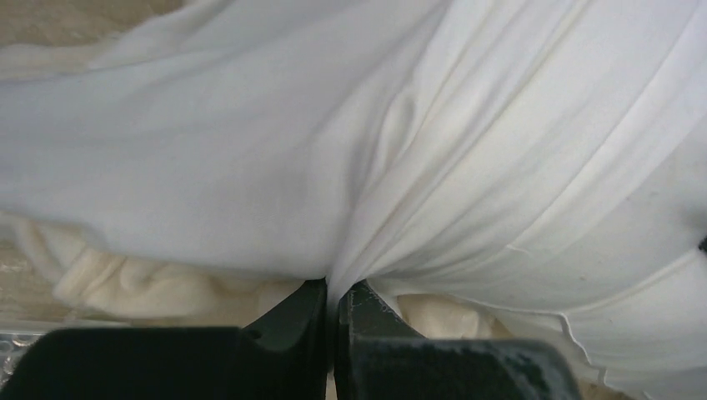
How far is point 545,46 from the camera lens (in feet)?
0.49

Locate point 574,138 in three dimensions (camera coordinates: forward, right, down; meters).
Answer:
(0.155, 0.094, -0.028)

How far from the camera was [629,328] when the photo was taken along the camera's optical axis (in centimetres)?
17.5

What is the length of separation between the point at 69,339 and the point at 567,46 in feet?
0.61

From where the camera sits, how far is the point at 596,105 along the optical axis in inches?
6.15

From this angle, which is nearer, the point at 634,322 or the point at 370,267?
the point at 370,267

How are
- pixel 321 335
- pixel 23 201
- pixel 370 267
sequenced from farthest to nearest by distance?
pixel 23 201 > pixel 370 267 > pixel 321 335

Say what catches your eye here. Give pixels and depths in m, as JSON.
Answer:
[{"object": "pillowcase", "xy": [500, 167], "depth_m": 0.148}]

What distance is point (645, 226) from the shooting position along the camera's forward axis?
0.17 metres

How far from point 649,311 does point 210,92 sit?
23.0 cm

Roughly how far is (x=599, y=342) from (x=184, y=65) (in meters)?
0.24

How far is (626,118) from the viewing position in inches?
6.24

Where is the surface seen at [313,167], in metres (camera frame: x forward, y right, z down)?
(0.143, -0.018, -0.014)

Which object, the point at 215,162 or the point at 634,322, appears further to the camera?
the point at 634,322

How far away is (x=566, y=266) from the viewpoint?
16.3 centimetres

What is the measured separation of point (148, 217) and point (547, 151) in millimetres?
170

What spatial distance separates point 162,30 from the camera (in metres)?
0.17

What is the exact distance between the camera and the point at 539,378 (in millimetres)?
31
